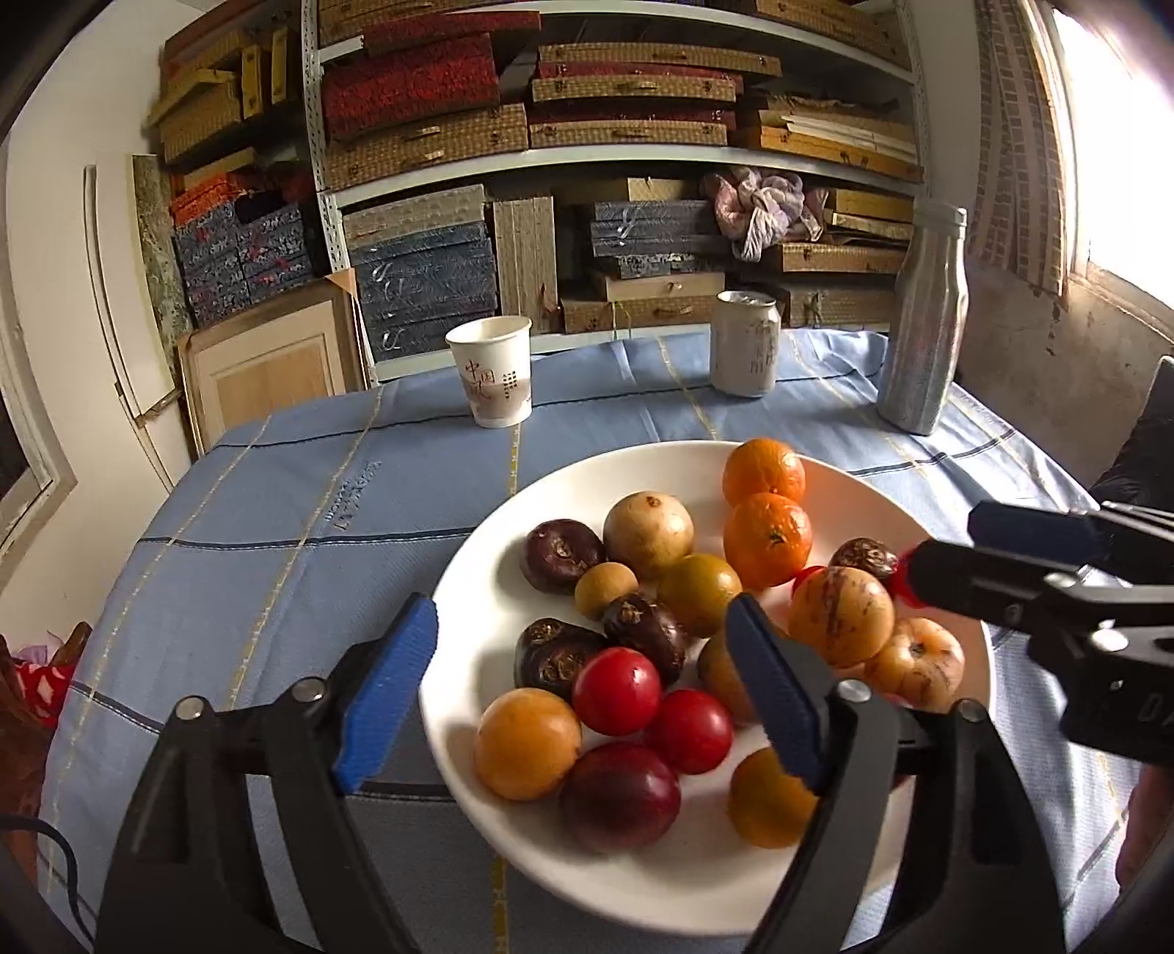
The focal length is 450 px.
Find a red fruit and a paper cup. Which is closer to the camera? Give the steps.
Red fruit: at (617, 687), depth ≈ 13.7 cm
Paper cup: at (491, 349), depth ≈ 34.1 cm
Comparison: 13.7 < 34.1
Answer: red fruit
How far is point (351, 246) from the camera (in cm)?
99.9
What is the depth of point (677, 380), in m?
0.44
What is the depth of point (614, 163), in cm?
105.5
